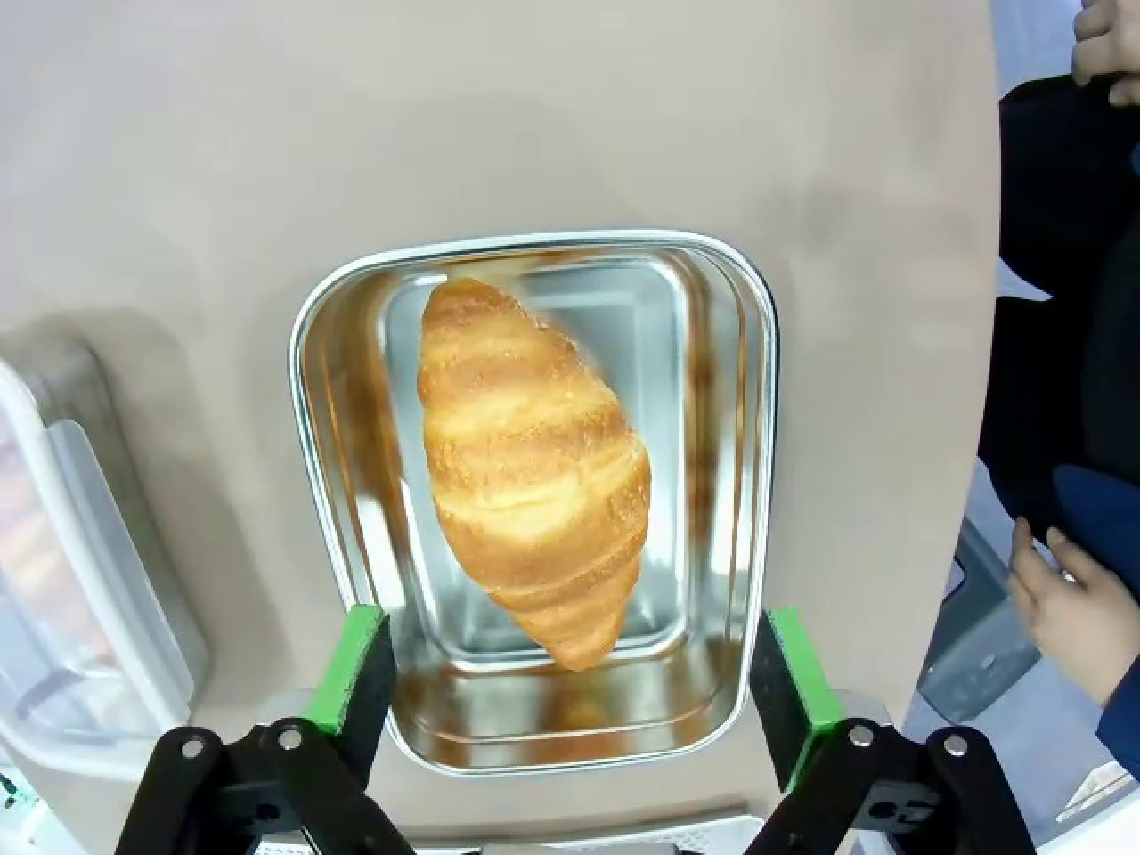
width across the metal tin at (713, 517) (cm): 12.7
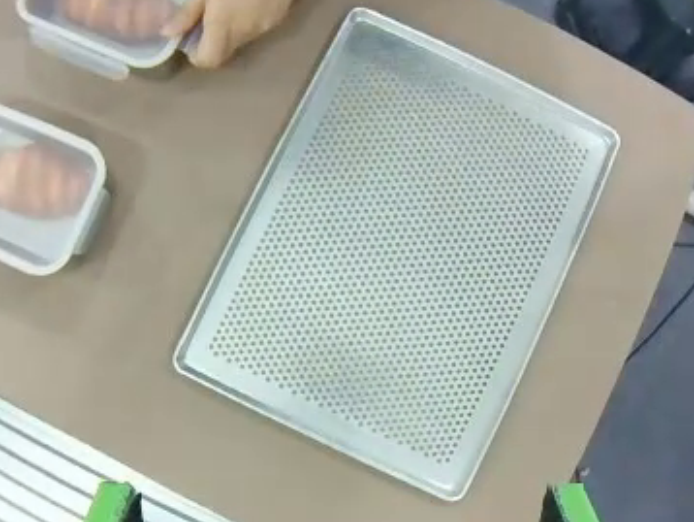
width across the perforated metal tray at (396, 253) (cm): 30.9
